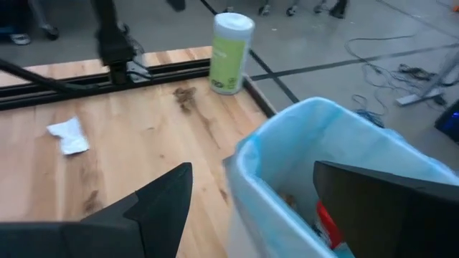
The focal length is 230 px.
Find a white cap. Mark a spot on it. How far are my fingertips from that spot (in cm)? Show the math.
Where the fingertips would meet: pixel (252, 169), depth ≈ 10.9 cm
White cap: pixel (234, 22), depth ≈ 61.4 cm
Ahead = object depth - fingertip depth = 61.4 - 10.9 = 50.5 cm
Right of the fingertips ≈ -0.1 cm
Down from the fingertips ≈ -30.5 cm
Total distance = √(ahead² + right² + down²) = √(50.5² + (-0.1)² + (-30.5)²) = 59.0 cm
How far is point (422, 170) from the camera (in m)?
0.259
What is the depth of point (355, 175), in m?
0.079
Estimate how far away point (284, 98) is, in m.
2.038
